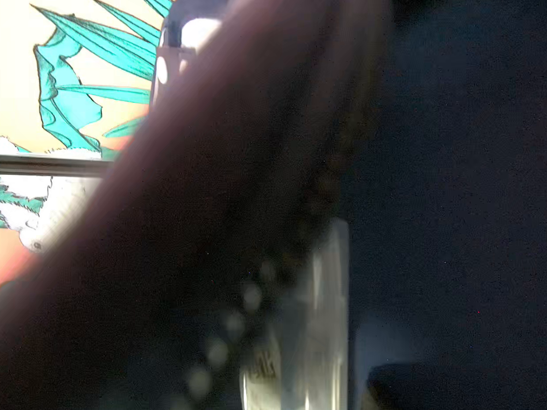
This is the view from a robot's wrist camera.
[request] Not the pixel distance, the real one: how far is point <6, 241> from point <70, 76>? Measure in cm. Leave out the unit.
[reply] 36.1
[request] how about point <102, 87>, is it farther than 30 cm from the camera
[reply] yes
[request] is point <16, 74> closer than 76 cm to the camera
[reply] yes
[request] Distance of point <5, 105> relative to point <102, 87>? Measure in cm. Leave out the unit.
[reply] 17.0
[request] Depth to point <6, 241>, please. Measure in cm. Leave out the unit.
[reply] 57.9
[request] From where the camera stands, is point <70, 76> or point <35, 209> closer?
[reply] point <70, 76>
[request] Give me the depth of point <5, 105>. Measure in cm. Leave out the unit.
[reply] 49.0
